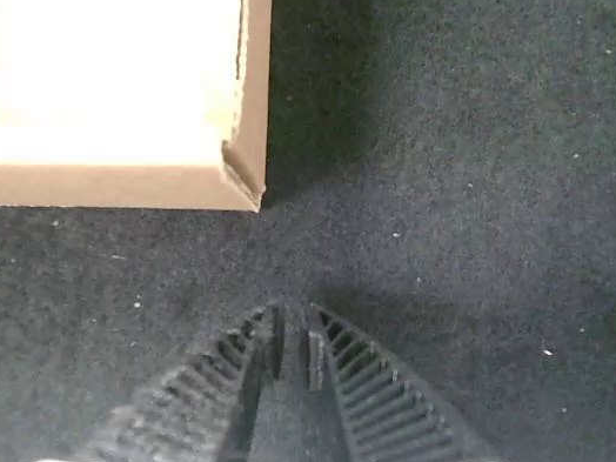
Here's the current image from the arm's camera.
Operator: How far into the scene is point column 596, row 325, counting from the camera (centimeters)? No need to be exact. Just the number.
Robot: 13
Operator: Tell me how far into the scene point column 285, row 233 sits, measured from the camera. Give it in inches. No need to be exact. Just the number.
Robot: 6
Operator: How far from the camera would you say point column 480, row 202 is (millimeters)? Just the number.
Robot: 138
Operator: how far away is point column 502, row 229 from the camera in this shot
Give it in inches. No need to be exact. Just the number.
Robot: 5
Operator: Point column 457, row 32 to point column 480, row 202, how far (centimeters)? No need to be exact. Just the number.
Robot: 5
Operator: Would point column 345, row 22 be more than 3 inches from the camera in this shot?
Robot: yes
